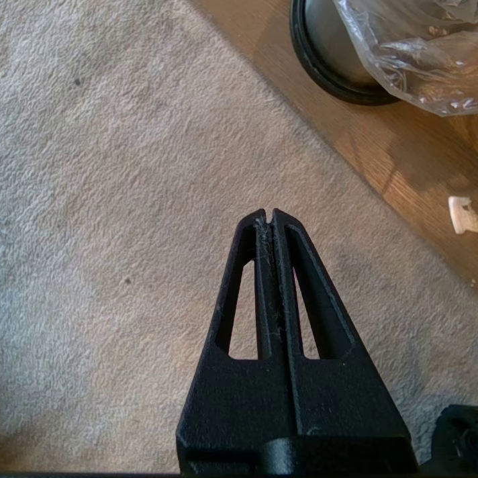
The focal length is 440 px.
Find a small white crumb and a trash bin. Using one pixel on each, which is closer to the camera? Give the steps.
Small white crumb: pixel (465, 215), depth ≈ 61.8 cm
Trash bin: pixel (332, 53), depth ≈ 54.2 cm
Comparison: 54.2 < 61.8
Answer: trash bin
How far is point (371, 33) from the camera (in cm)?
39.0
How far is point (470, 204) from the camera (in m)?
0.618
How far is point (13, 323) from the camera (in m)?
0.616
